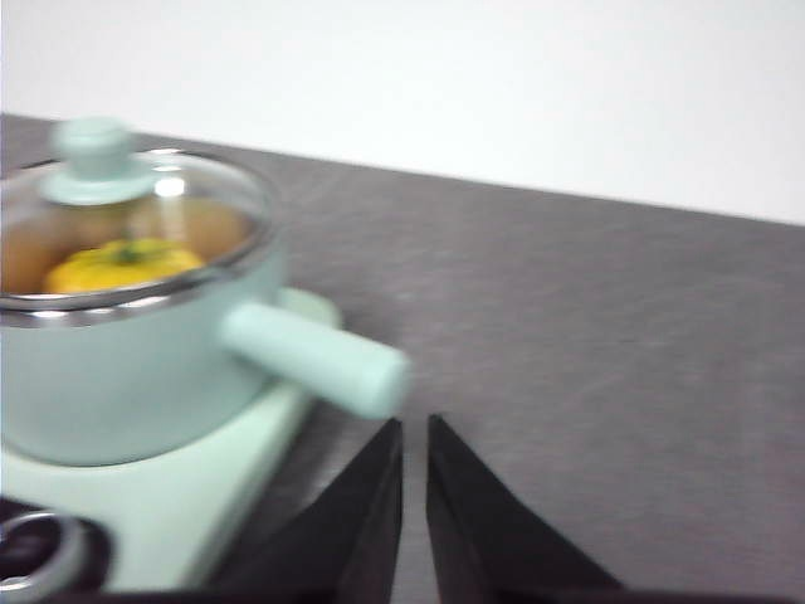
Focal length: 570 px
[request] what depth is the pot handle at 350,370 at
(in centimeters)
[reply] 23.2
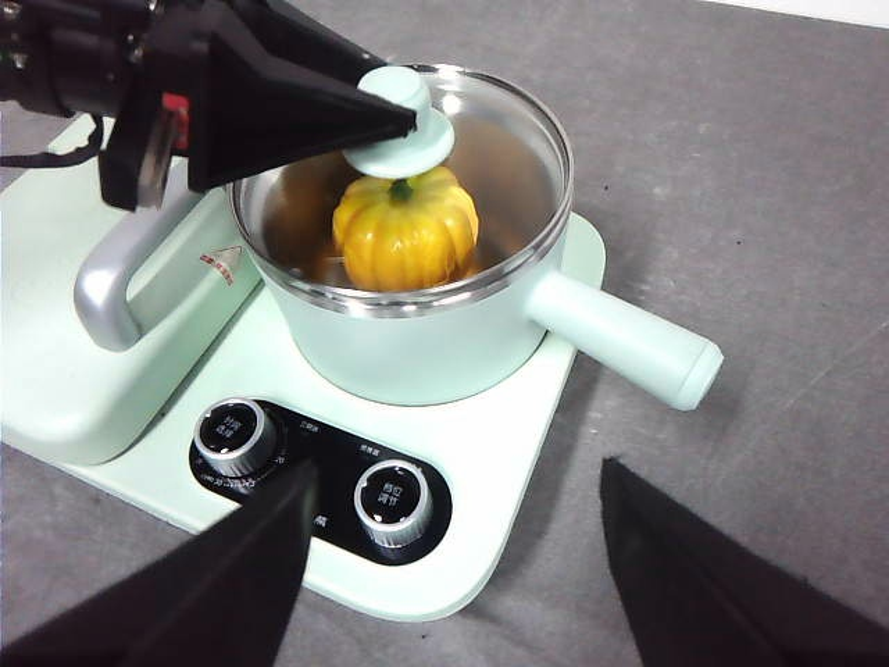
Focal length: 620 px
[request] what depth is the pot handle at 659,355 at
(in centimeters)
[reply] 25.7
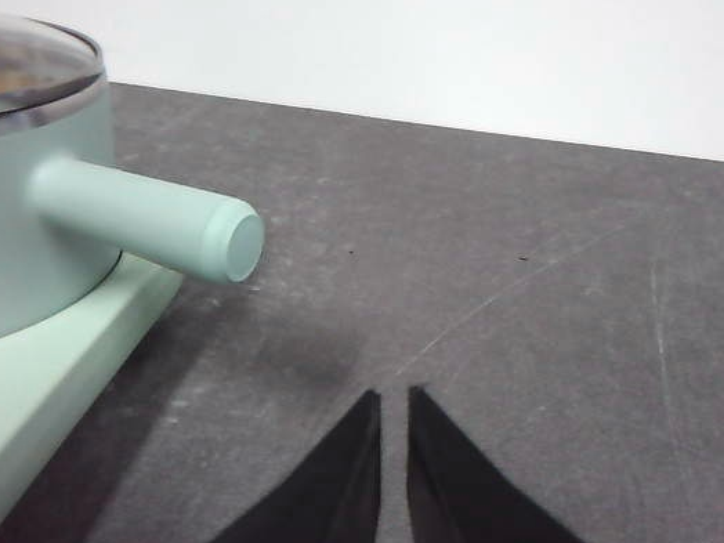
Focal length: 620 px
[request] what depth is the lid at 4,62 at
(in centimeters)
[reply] 30.3
